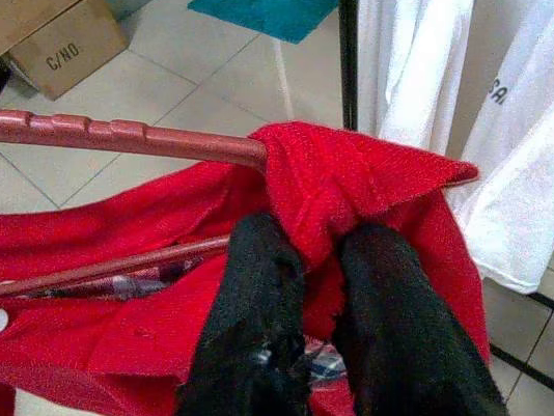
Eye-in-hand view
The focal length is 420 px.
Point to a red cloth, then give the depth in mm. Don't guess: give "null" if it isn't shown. x=370, y=176, 80 mm
